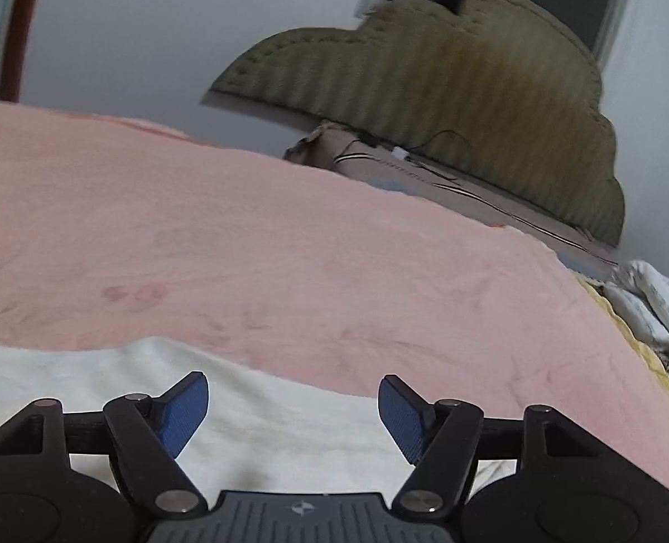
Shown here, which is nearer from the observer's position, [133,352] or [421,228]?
[133,352]

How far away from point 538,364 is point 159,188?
48.9 centimetres

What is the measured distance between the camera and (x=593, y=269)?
116.7cm

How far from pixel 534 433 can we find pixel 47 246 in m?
0.353

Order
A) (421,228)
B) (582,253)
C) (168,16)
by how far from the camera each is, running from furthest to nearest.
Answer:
(582,253) → (168,16) → (421,228)

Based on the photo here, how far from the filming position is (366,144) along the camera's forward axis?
1.227 meters

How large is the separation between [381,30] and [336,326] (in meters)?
1.200

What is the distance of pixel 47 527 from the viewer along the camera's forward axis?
0.043m

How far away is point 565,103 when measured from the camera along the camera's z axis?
1.356 m

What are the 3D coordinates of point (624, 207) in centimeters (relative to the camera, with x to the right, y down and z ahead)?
(140.2, -31.5, 160.4)

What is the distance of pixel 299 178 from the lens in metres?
0.626

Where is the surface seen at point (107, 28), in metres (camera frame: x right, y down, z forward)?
(-0.729, -0.814, 1.025)

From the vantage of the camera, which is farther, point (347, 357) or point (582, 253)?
point (582, 253)

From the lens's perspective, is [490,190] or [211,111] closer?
[211,111]

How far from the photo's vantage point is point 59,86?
1.077 meters

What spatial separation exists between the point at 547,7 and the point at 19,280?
180.0 centimetres

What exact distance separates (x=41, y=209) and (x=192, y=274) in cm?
16.6

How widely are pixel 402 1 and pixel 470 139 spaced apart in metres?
0.560

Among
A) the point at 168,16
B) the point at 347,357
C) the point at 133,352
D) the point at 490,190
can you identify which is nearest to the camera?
the point at 133,352

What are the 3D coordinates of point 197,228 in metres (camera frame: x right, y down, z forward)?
(-0.139, -0.045, 0.402)

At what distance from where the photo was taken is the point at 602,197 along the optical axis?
61.67 inches

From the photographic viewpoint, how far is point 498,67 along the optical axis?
1279 mm

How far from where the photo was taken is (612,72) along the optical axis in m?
1.318
